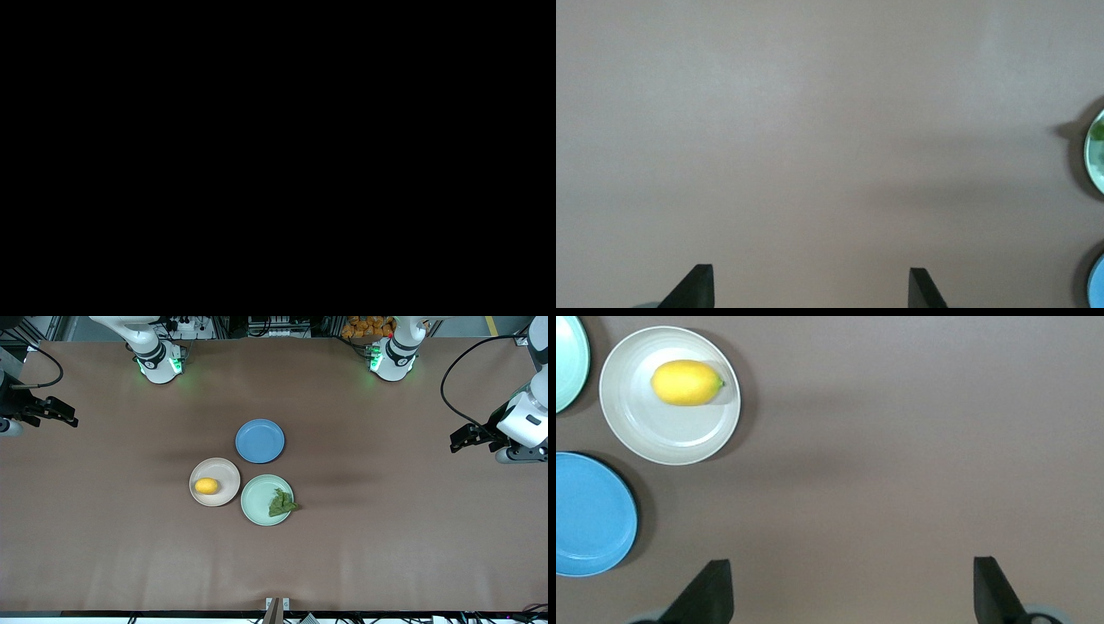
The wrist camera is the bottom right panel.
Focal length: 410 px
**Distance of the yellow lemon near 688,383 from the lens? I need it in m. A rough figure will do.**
0.53 m.

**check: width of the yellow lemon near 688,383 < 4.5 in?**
Yes.

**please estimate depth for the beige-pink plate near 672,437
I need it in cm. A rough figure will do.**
61 cm.

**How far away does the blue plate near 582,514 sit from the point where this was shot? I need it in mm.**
629 mm.

